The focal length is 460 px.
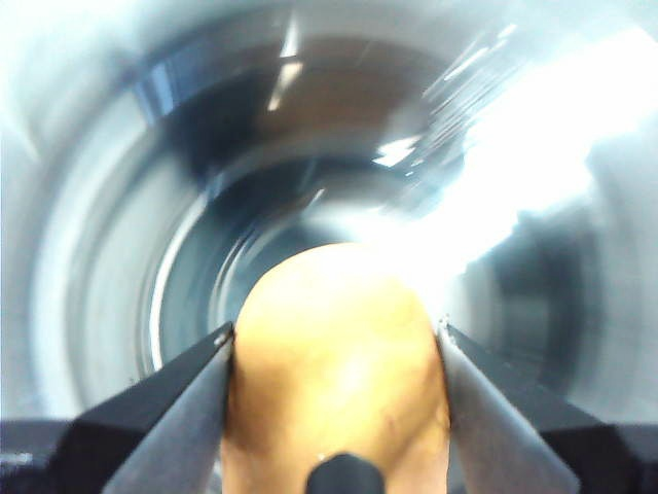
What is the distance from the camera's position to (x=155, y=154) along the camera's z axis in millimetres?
211

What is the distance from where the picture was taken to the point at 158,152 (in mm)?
211

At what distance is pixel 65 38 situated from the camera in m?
0.181

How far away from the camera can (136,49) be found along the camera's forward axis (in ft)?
0.612

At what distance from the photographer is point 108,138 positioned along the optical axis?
197 millimetres

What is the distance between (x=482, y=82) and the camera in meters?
0.210

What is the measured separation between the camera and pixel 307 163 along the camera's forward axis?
256mm

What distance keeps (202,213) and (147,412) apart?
170mm

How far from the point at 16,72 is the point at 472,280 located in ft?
0.737

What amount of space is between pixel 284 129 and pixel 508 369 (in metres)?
0.171

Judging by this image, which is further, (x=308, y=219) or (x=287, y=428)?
(x=308, y=219)

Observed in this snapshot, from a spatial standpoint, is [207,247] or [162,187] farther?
[207,247]

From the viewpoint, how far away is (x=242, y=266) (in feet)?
0.862

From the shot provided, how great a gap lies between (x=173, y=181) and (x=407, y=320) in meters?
0.154

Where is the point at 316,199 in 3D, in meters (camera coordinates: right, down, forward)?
(-0.012, -0.027, 0.271)

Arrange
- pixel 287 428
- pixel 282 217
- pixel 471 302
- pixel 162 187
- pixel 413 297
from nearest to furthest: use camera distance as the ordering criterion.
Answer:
pixel 287 428, pixel 413 297, pixel 162 187, pixel 471 302, pixel 282 217

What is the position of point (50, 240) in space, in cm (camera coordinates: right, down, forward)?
(-11.8, -0.2, 19.3)

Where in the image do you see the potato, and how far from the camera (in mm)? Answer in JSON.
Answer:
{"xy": [334, 372], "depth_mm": 101}
